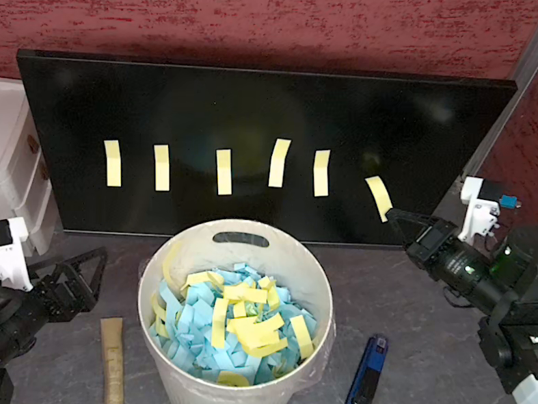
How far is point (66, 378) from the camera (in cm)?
89.6
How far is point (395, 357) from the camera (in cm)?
92.4
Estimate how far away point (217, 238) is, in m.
0.773
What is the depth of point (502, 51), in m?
1.023
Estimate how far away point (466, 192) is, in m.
0.650
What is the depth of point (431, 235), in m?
0.649
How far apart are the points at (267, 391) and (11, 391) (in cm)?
28.9
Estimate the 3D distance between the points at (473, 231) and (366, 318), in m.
0.386
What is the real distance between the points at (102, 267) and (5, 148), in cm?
41.3
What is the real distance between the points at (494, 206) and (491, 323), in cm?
16.0
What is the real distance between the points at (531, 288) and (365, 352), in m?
0.449
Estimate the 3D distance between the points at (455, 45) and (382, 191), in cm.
48.5
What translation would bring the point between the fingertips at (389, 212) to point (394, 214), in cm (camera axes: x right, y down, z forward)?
0.5, 0.3, -0.9
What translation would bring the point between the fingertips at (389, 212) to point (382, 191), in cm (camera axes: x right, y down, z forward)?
-0.5, -3.1, 1.4
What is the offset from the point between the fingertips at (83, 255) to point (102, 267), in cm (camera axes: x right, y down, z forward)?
3.5, 1.1, -4.5
